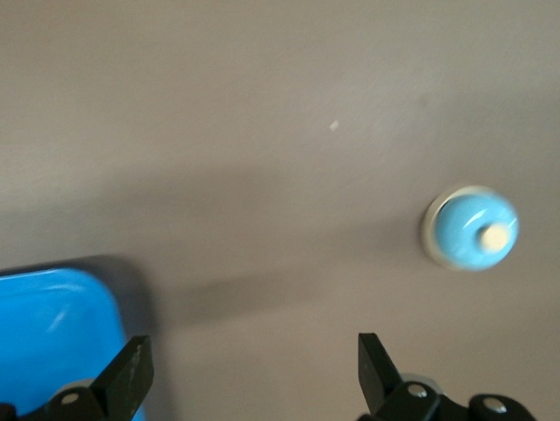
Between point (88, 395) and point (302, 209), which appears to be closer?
point (88, 395)

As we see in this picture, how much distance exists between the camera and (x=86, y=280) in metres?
0.25

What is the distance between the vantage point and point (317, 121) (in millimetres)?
269

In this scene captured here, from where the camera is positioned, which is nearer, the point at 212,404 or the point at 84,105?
the point at 84,105

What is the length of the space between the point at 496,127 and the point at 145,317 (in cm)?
32.1

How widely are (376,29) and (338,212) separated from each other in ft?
0.46

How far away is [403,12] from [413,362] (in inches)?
11.18

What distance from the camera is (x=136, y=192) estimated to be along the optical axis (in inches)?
10.69

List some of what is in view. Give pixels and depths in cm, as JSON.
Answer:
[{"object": "blue bell", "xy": [470, 228], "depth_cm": 24.9}]

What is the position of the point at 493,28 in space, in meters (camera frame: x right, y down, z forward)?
(0.161, -0.137, 0.264)

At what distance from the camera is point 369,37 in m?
0.26

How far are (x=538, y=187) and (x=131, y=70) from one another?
0.33 m

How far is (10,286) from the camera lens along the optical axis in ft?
0.80

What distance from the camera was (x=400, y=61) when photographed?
0.27 meters

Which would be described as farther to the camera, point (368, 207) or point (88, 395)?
point (368, 207)

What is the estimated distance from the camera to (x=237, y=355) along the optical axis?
297 mm

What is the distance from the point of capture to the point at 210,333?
0.29 m

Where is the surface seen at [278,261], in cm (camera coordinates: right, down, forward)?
(-0.2, 4.1, 28.5)
